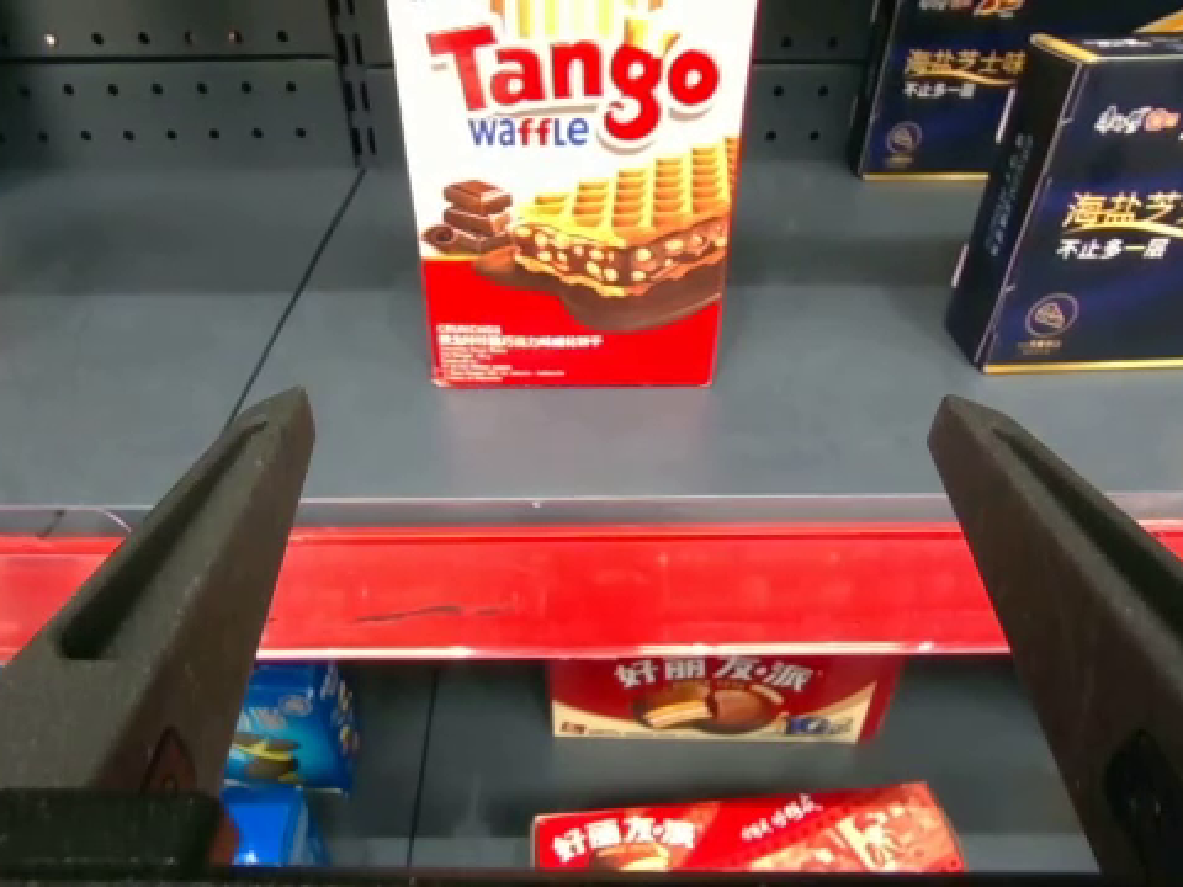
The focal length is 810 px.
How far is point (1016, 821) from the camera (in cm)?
55.5
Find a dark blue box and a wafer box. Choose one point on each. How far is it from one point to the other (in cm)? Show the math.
Dark blue box: at (1166, 200), depth ≈ 24.6 cm
Wafer box: at (573, 183), depth ≈ 23.5 cm
Gap in the image plane ≈ 18.3 cm
Depth gap = 24.6 - 23.5 = 1.1 cm
Straight-line distance = √(gap in the image plane² + depth gap²) = √(18.3² + 1.1²) = 18.3 cm
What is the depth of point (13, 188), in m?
0.445
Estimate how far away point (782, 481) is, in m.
0.239
